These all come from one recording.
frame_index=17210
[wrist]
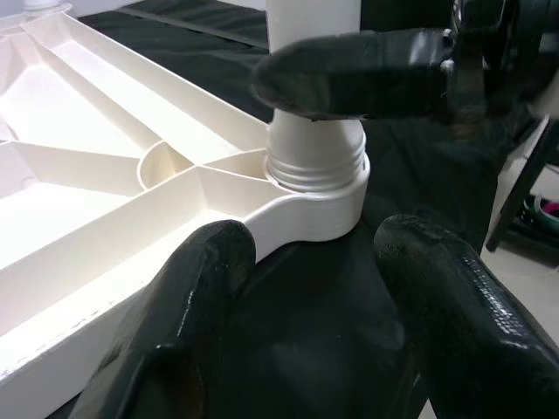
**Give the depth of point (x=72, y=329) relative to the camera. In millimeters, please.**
112 millimetres.

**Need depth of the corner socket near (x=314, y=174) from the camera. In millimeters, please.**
178 millimetres.

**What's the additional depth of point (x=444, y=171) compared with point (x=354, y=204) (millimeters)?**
62 millimetres.

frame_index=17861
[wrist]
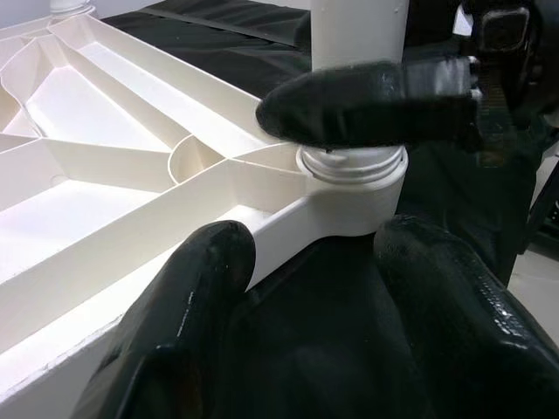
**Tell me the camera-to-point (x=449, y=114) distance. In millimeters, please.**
98 millimetres.

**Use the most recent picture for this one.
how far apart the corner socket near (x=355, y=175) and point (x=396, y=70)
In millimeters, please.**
67 millimetres.

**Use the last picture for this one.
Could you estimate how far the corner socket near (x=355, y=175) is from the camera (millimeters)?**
156 millimetres.

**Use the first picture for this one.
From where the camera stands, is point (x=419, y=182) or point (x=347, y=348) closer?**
Point (x=347, y=348).

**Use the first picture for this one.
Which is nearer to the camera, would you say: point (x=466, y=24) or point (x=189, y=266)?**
Point (x=189, y=266).

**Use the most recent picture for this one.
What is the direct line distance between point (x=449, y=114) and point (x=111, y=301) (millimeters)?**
148 millimetres.

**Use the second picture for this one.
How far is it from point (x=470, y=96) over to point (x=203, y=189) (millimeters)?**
121 millimetres.

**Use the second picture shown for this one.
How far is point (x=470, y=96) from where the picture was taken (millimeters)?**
99 millimetres.

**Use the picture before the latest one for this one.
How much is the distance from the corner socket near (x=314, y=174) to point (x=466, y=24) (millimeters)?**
91 millimetres.

